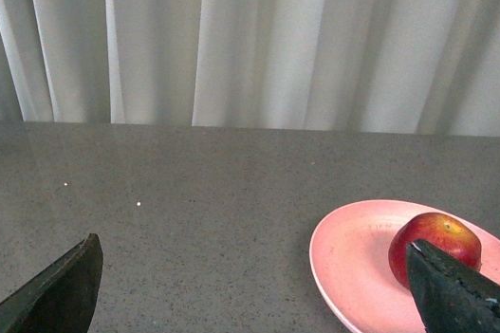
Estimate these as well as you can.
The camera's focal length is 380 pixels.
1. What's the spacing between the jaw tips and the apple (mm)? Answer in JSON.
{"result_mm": 327}
